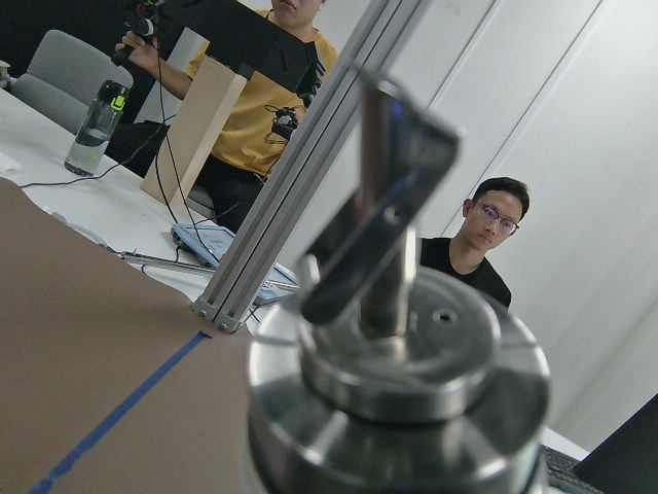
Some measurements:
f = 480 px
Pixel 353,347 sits 14.6 cm from the camera.
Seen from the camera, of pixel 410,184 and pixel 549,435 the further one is pixel 549,435.
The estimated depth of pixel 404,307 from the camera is 14.8 cm.
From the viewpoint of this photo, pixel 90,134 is 112.1 cm away.
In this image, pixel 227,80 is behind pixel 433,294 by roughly 105.2 cm.
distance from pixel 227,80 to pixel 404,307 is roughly 119.3 cm
